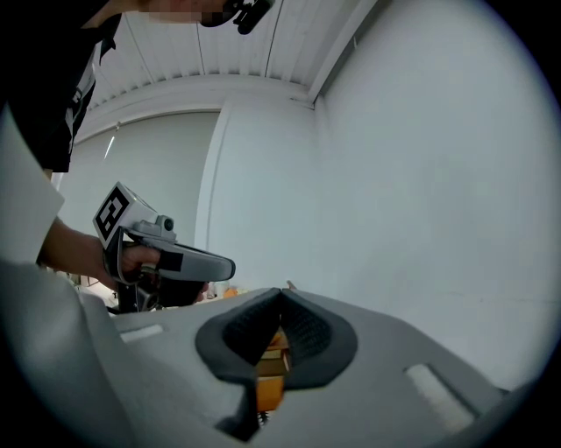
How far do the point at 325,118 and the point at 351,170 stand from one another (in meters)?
0.822

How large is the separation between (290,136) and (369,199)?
0.986 m

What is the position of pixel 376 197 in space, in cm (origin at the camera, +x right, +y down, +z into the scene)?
(53.7, -14.8, 65.3)

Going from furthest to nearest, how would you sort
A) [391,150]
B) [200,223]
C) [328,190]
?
[328,190], [200,223], [391,150]

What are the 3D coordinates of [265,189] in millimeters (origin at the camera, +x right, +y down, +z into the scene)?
(-136, -281, 1074)

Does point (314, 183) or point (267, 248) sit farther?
point (314, 183)

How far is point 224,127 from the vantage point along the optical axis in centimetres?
108.4

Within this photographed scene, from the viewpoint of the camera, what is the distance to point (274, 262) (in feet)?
3.327

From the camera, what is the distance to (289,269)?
102.8 cm

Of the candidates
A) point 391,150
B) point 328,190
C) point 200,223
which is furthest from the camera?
point 328,190

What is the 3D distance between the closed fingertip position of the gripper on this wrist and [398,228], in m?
0.697

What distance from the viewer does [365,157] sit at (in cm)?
72.5

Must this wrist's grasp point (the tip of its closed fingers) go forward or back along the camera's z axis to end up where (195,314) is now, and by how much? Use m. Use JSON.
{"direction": "back", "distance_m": 0.050}

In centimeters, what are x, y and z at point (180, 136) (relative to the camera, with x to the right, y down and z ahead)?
(-107.9, -93.2, 105.8)

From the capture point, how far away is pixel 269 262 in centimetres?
100.7

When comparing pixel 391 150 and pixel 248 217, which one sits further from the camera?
pixel 248 217

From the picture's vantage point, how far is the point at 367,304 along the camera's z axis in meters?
0.621

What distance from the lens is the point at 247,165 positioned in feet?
3.523

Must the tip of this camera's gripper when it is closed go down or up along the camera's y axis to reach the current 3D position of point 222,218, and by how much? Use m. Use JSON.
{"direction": "up", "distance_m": 0.092}

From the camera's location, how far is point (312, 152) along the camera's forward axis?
47.89 inches

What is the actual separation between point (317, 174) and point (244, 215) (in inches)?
30.16

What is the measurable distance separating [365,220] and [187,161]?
1564 mm

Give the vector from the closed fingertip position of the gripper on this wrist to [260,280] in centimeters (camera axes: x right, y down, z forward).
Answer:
(-15.4, 39.0, 87.0)

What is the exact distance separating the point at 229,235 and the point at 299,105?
5.533 feet

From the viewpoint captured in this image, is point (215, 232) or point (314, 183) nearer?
point (215, 232)

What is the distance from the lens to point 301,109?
1.289 metres

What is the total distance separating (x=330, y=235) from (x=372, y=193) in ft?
1.521
